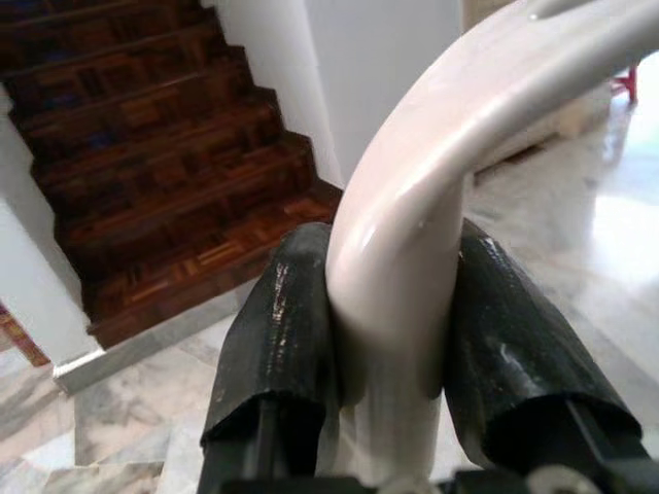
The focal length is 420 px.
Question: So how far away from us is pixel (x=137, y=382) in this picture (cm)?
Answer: 120.9 cm.

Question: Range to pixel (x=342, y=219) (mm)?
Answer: 63 mm.

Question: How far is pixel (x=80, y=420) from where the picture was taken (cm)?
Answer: 113.7 cm.

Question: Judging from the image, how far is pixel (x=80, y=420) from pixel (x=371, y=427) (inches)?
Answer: 52.9 in.

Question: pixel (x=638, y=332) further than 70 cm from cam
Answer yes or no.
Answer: Yes.

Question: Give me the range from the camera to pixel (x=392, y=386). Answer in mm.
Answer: 70 mm.

